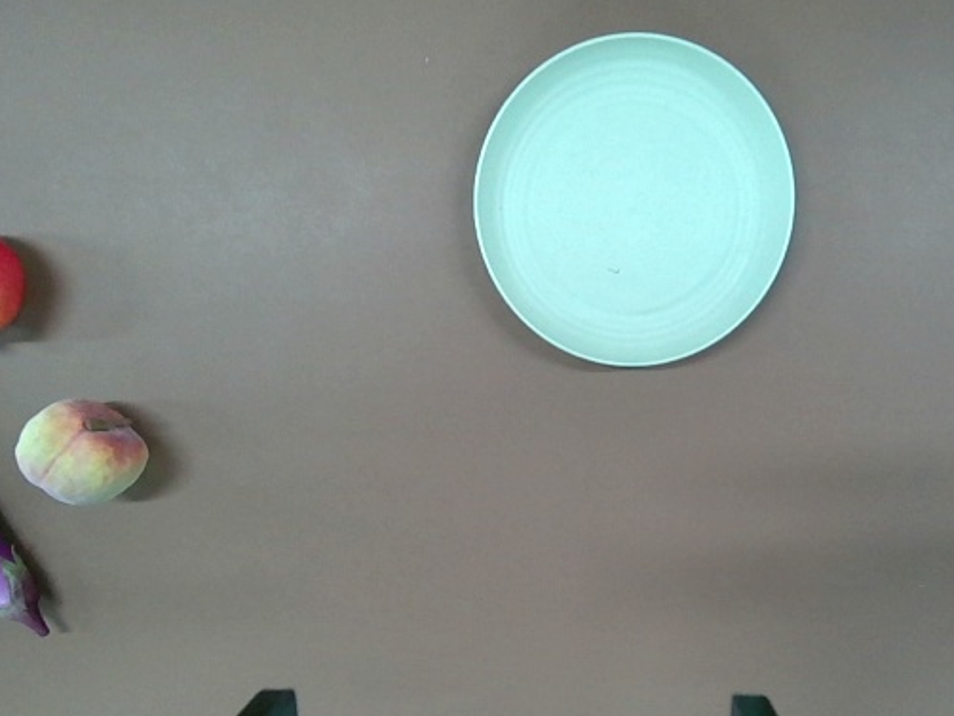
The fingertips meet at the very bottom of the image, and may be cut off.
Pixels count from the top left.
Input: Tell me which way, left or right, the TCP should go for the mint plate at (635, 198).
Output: right
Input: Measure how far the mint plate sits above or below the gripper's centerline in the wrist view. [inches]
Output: up by 7.6 inches
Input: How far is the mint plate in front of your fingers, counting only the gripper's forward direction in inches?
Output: 15.6 inches
